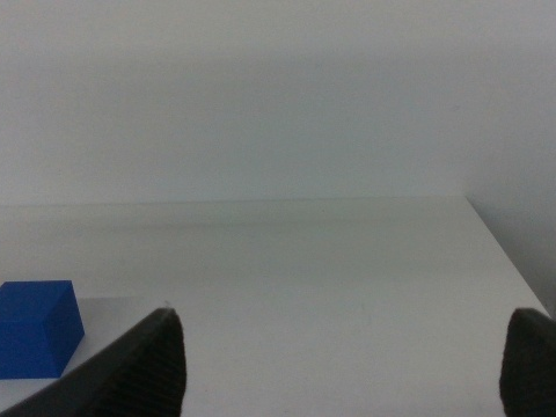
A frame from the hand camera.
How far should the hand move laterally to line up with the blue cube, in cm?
19.9 centimeters to the left.
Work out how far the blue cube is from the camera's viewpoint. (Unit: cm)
Around 35.2 centimeters.
